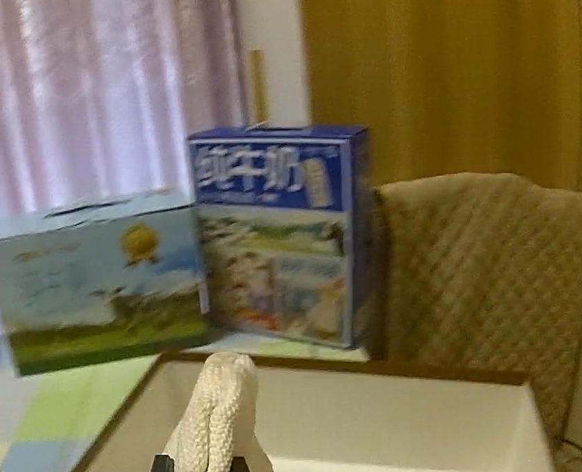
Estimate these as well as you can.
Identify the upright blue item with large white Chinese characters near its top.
It is a carton of milk.
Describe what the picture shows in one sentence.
Two printed cartons stand on a table beside a quilted chair, with curtains behind them and a white open box with a brown rim in front.
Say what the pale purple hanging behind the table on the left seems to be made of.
Thin fabric
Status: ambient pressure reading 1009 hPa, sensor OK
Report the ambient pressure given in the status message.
1009 hPa
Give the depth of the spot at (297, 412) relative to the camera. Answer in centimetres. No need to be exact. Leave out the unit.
47
